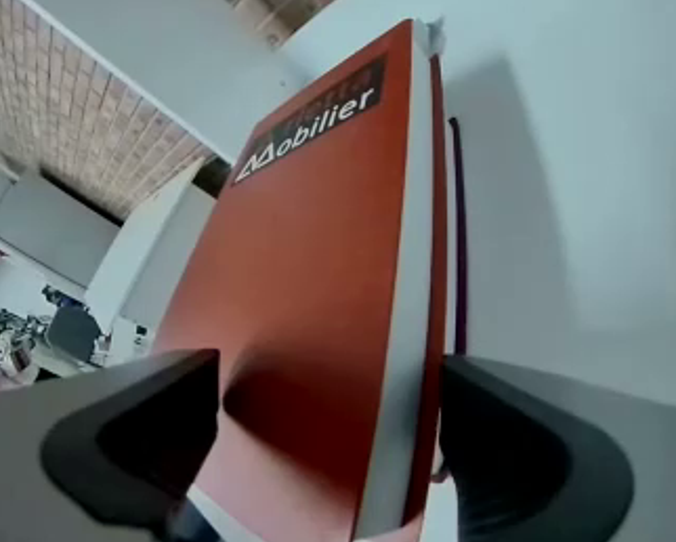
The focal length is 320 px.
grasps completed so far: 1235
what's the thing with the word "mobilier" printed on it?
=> a book
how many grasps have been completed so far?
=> 1235 grasps have been completed so far.
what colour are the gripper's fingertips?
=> black or dark grey
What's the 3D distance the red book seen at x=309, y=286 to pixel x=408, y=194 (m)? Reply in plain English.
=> The straight-line distance between the red book seen at x=309, y=286 and pixel x=408, y=194 is 0.044m.
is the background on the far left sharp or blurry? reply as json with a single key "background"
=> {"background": "blurry"}
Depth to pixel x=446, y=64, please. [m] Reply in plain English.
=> Pixel x=446, y=64 sits 0.239m from the camera.
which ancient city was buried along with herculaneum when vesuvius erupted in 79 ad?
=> pompeii
